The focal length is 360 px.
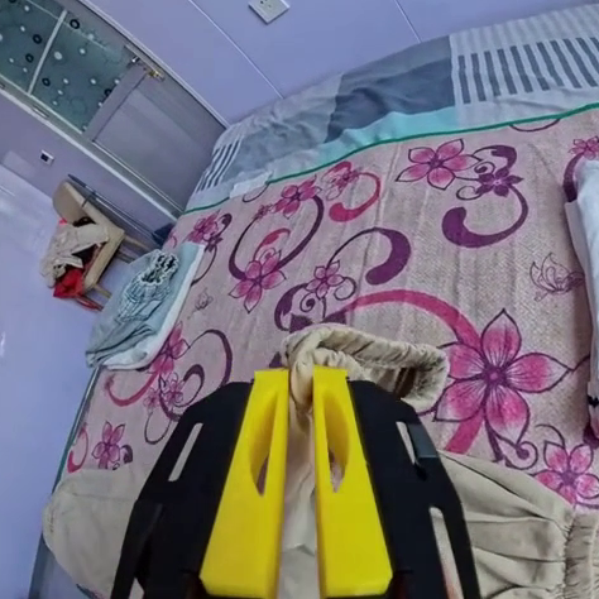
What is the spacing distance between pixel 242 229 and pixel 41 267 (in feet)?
6.348

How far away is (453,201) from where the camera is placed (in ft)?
1.580

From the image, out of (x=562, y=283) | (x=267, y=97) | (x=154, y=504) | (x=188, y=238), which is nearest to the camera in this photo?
(x=154, y=504)

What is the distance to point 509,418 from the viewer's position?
0.942ft

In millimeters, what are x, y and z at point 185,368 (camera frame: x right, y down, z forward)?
(-223, 128, 662)

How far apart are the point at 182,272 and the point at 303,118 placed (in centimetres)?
55.8

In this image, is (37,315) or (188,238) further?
(37,315)

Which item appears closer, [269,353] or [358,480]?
[358,480]

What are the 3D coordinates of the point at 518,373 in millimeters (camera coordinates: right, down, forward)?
(217, 64, 307)

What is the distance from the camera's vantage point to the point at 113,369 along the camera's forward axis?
0.836 metres

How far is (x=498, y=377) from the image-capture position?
319 mm

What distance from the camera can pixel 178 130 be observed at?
1.452 meters

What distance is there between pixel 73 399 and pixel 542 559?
2.603 m

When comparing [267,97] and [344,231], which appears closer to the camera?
[344,231]

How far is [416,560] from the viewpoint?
5.3 cm

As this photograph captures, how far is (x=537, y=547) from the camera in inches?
7.62

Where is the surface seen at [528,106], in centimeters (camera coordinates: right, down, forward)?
(38.7, -35.2, 50.7)

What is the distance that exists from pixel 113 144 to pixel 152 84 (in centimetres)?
48.8

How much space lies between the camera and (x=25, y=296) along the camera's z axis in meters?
1.909

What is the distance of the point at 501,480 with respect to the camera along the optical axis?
9.79 inches

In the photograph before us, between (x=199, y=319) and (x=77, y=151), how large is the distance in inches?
61.44

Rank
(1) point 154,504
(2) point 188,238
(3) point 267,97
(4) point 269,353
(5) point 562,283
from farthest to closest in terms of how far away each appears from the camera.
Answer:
(3) point 267,97, (2) point 188,238, (4) point 269,353, (5) point 562,283, (1) point 154,504

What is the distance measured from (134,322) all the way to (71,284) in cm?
155.6
